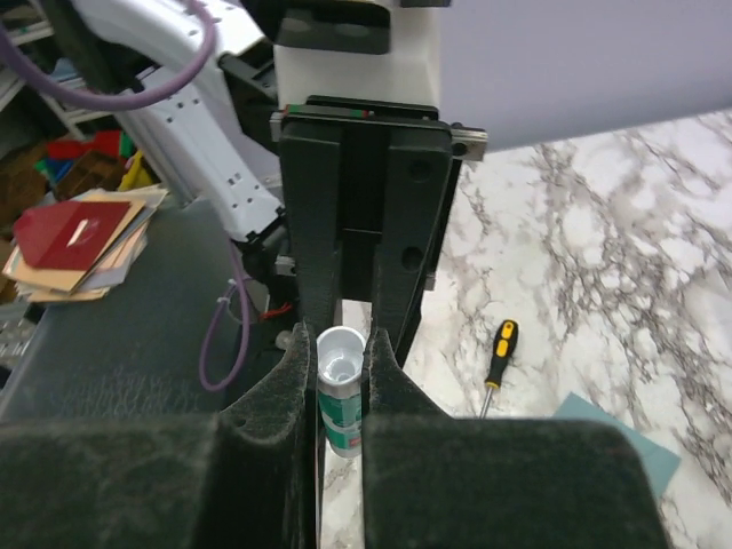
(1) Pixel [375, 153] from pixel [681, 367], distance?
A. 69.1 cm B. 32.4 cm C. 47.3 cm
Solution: C
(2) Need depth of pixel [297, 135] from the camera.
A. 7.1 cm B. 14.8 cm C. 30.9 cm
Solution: B
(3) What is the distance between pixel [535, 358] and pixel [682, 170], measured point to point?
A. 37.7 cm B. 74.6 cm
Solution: A
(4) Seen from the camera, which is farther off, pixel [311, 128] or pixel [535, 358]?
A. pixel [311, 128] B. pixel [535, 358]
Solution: B
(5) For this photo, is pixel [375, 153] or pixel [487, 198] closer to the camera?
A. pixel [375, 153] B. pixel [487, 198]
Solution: A
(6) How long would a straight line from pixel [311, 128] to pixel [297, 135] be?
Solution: 0.6 cm
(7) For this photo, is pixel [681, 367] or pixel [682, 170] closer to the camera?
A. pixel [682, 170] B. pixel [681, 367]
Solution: B
